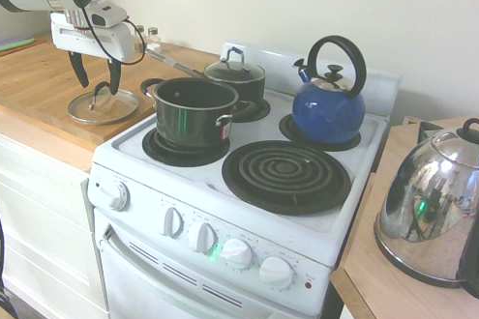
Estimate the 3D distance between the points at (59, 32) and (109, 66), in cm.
13.8
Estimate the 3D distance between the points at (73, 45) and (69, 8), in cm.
18.0
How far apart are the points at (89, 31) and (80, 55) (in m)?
0.10
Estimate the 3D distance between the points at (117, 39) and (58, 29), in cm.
16.5
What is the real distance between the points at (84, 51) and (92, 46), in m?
0.03
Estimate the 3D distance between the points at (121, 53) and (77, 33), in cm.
11.8
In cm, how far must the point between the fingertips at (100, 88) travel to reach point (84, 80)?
4.3
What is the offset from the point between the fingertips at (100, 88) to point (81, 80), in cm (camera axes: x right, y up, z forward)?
-4.3, 1.8, -0.3
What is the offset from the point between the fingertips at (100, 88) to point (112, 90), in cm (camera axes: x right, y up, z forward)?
3.8, -0.7, -3.2
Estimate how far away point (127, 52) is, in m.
0.81
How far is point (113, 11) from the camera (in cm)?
79.1
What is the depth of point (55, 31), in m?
0.86
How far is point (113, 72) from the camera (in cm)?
85.4
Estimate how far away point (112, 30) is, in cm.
77.8
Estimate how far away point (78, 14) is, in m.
0.77
